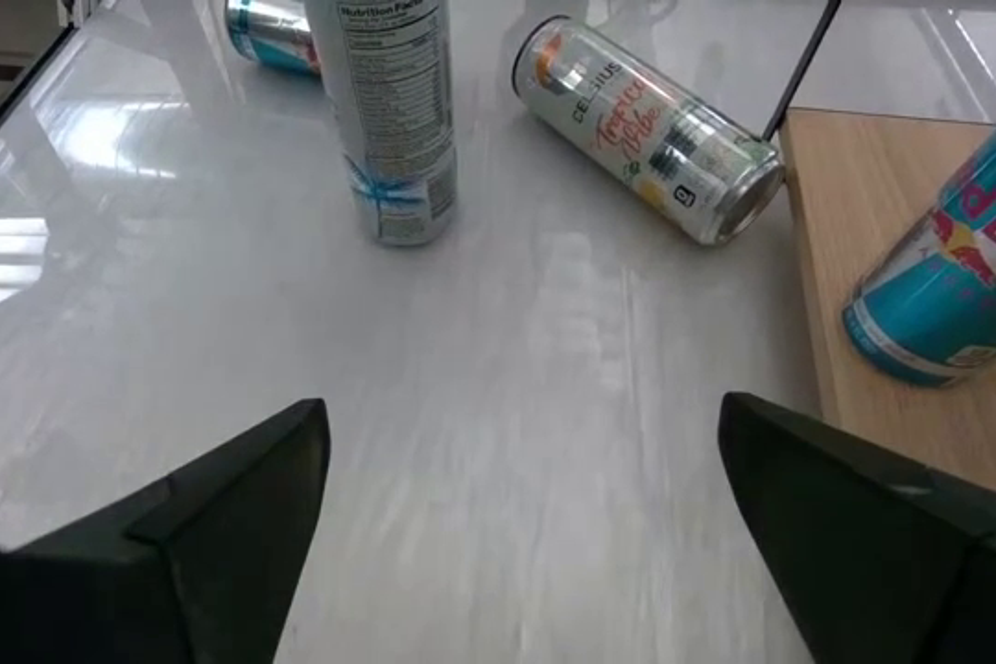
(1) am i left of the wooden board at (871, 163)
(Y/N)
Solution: Y.
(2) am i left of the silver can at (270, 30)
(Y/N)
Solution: N.
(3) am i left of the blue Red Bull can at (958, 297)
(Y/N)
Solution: Y.
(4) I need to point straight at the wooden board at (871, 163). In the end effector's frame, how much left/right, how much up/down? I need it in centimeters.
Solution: Right 19.1 centimeters, up 3.0 centimeters.
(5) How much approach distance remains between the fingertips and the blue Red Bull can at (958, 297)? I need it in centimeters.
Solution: 8.7 centimeters.
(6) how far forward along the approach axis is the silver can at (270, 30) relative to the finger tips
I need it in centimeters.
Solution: 32.0 centimeters.
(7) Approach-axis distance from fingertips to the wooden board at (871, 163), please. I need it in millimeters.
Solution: 207 millimeters.
